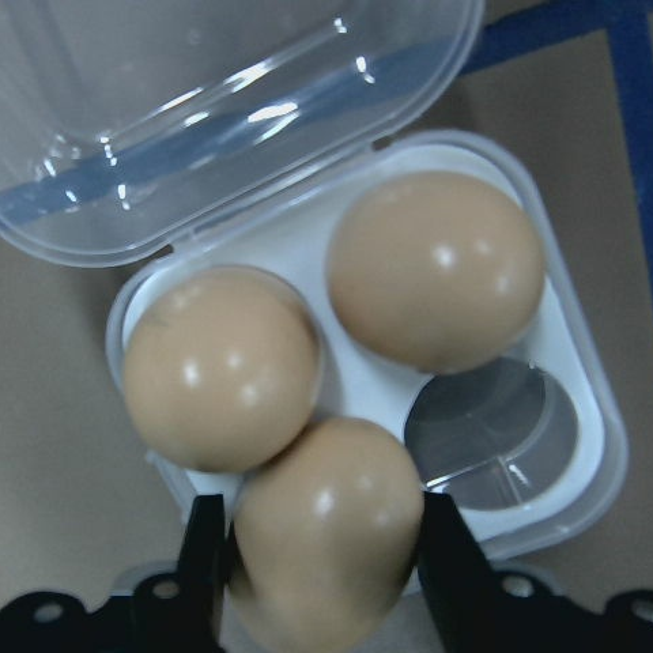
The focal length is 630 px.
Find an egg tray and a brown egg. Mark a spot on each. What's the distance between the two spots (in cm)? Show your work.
Egg tray: pixel (280, 237), depth ≈ 13.8 cm
Brown egg: pixel (329, 513), depth ≈ 12.7 cm
Difference across the image ≈ 5.8 cm
Depth difference = 13.8 − 12.7 = 1.1 cm
Total distance = √(difference across the image² + depth difference²) = √(5.8² + 1.1²) = 5.9 cm
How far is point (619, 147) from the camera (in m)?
0.159
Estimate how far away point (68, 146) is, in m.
0.163
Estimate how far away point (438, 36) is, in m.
0.153
